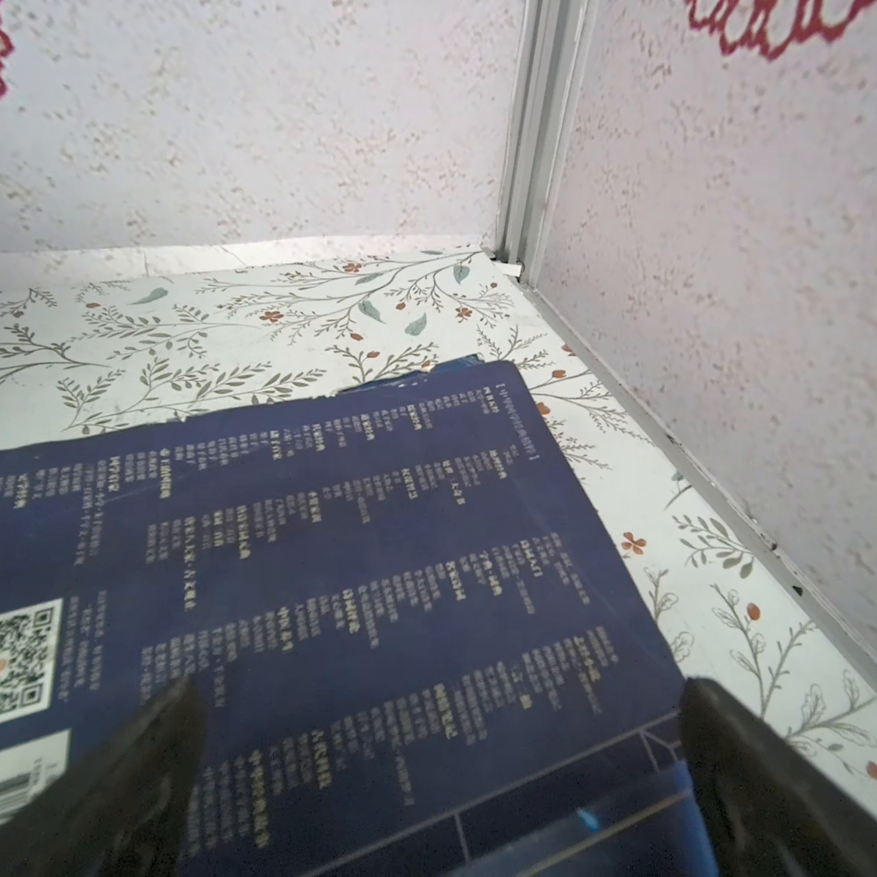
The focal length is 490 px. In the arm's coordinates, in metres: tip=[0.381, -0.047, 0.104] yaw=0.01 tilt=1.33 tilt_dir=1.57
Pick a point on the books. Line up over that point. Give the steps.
Books: pixel (357, 532)
Going straight down, the gripper lands at: (440, 776)
Offset right in the image: about -0.028 m
Offset up in the image: about 0.060 m
Image right, in the arm's axes = (cos(yaw), sin(yaw)) = (cos(0.01), sin(0.01)) = (1.000, 0.010)
Image up, in the arm's axes = (-sin(yaw), cos(yaw)) = (-0.010, 1.000)
Move = offset right * image right + offset up * image up = -0.028 * (1.000, 0.010) + 0.060 * (-0.010, 1.000) = (-0.029, 0.060) m
New position = tip + move = (0.381, -0.047) + (-0.029, 0.060) = (0.352, 0.013) m
Length of the move = sqrt((-0.029)^2 + 0.060^2) = 0.067 m
Lined up before moving (within 0.02 m)? 0.067 >= 0.02, so no
